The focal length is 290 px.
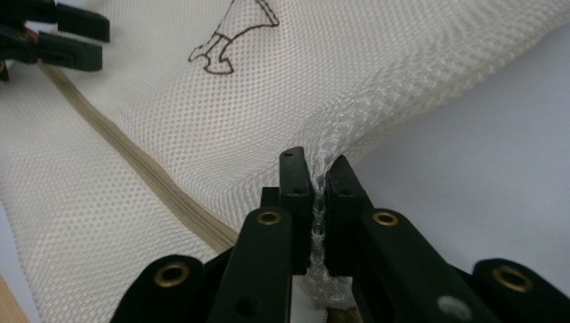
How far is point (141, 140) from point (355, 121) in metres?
0.175

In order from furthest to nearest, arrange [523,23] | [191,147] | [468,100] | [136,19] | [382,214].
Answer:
1. [136,19]
2. [191,147]
3. [468,100]
4. [523,23]
5. [382,214]

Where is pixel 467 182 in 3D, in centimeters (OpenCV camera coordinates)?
(10.0, 1.2, 15.8)

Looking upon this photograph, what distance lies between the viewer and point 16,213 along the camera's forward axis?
20.5 cm

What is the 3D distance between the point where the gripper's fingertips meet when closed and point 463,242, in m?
0.094

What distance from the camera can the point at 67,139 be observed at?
0.776 ft

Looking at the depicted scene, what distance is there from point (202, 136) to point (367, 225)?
0.172 metres

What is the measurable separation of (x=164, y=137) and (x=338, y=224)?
179 mm

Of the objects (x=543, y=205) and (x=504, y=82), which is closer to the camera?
(x=543, y=205)

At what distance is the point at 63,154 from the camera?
0.228 metres

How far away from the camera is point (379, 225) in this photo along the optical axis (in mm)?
70

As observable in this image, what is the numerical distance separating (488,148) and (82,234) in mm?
258

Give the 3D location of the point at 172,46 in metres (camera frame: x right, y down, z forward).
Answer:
(-0.099, -0.102, 0.259)

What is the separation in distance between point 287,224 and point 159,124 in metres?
0.184

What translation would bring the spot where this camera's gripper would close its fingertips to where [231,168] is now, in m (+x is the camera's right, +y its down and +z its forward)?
(-0.045, -0.001, 0.092)

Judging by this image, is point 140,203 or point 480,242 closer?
point 480,242

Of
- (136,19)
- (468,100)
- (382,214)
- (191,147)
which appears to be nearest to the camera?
(382,214)

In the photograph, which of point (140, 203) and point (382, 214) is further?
point (140, 203)

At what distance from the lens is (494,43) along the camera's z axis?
14.2 cm

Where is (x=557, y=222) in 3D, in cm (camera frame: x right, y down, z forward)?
(13.3, 3.0, 14.2)

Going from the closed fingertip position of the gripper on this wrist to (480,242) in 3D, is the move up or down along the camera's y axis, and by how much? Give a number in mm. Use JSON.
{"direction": "down", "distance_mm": 34}

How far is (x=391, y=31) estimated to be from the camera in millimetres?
190

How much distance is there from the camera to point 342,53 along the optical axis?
208 millimetres

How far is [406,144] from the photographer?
17.4 centimetres

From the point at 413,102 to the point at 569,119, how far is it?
11.0 centimetres

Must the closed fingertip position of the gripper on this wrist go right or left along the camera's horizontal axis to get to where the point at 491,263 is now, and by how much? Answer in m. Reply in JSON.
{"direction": "right", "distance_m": 0.034}

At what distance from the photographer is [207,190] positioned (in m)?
0.198
